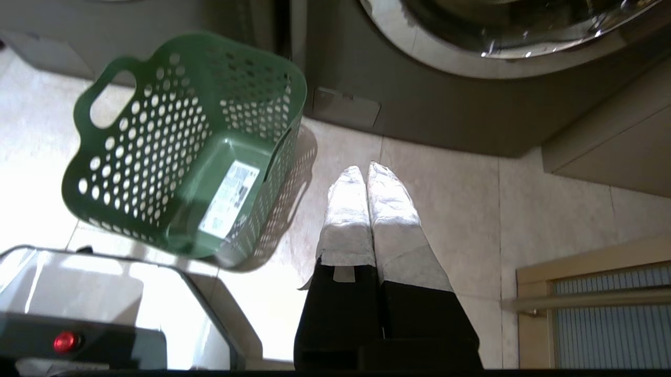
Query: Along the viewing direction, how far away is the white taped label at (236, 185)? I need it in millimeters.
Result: Relative to the camera, the white taped label at (236, 185) sits at a depth of 853 millimeters.
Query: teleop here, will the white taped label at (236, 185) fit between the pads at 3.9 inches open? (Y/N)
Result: Y
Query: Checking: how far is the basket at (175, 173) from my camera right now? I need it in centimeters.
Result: The estimated depth of the basket at (175, 173) from the camera is 77.5 centimeters.
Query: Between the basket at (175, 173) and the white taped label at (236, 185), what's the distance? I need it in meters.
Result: The straight-line distance between the basket at (175, 173) and the white taped label at (236, 185) is 0.142 meters.
